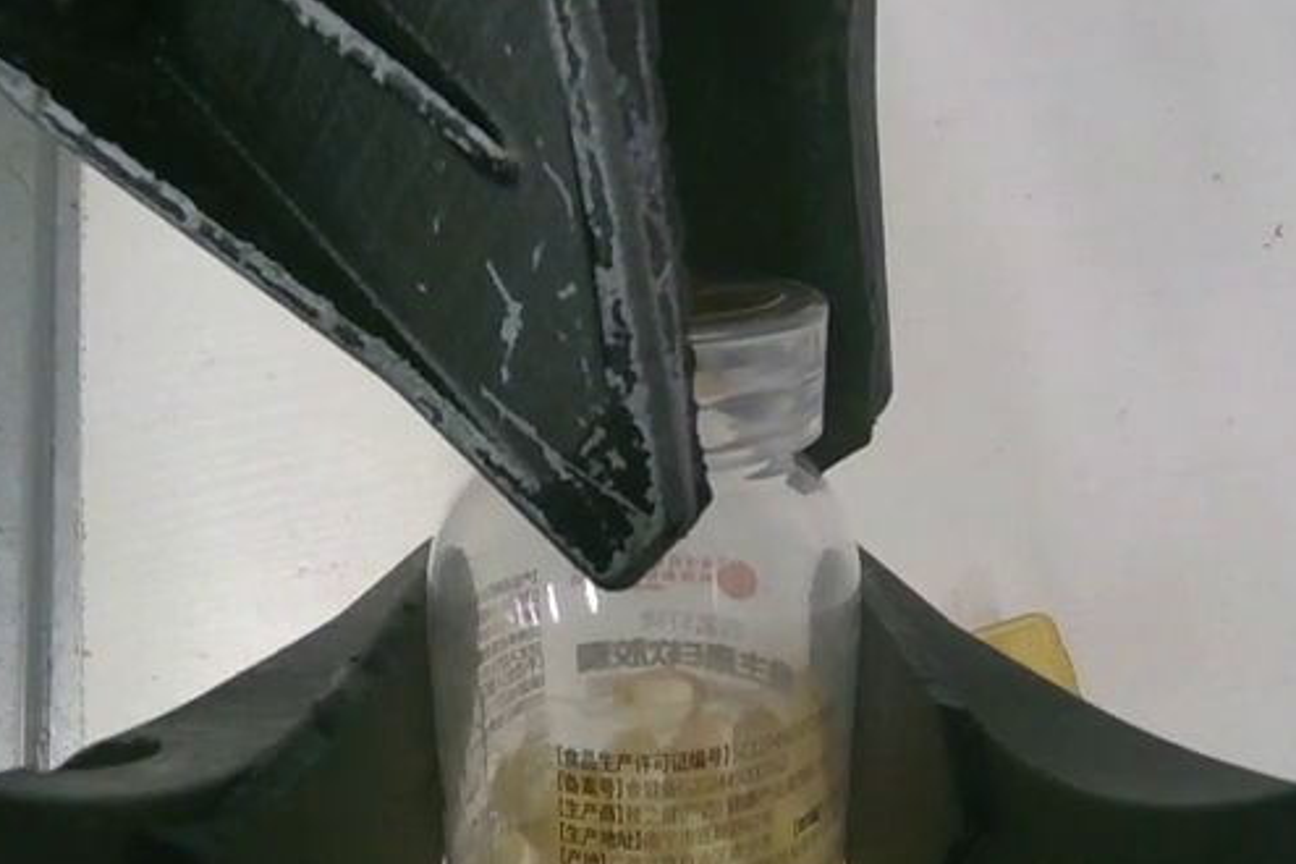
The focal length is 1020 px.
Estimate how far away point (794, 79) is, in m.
0.115
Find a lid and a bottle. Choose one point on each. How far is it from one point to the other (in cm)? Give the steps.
Lid: pixel (755, 331), depth: about 10.2 cm
Bottle: pixel (645, 742), depth: about 10.2 cm
Difference across the image: about 4.3 cm
Depth difference = 10.2 - 10.2 = 0.0 cm
Distance = sqrt(difference across the image^2 + depth difference^2) = sqrt(4.3^2 + 0.0^2) = 4.3 cm
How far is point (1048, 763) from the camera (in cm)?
7.1
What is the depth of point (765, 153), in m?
0.118
